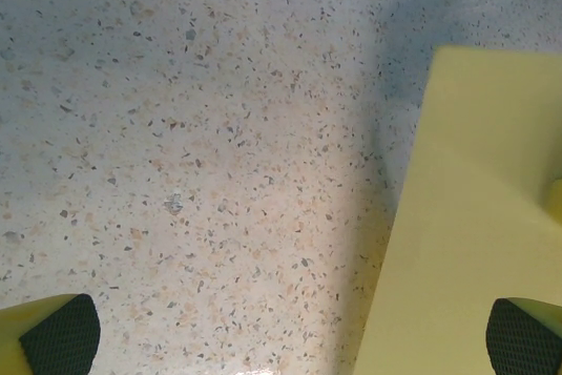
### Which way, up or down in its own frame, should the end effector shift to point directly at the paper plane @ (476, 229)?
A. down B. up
A

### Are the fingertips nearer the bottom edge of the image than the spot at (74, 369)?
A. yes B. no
B

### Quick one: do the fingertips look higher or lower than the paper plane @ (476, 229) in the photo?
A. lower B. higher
A

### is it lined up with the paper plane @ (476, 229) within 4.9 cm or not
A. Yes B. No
B

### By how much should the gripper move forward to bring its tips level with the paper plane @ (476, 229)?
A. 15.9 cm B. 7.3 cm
B

